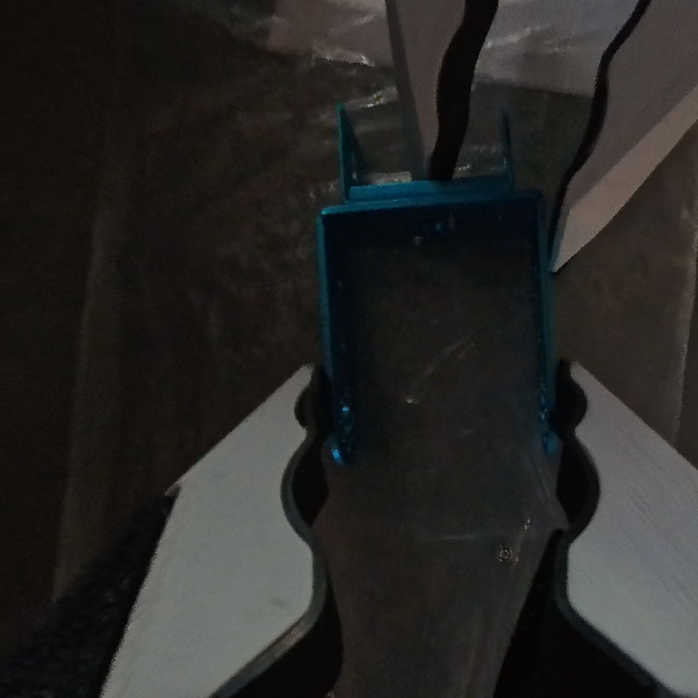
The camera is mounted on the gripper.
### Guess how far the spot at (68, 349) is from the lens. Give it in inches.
7.4 in from the camera.

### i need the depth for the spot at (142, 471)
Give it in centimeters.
Estimated at 17.5 cm.

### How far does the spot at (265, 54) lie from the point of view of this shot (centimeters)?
The spot at (265, 54) sits about 18.5 cm away.

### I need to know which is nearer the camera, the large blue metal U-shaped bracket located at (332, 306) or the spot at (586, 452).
The spot at (586, 452).

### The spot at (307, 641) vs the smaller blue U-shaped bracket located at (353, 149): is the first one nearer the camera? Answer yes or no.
Yes

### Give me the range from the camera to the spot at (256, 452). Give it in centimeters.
It's roughly 10.3 cm from the lens.

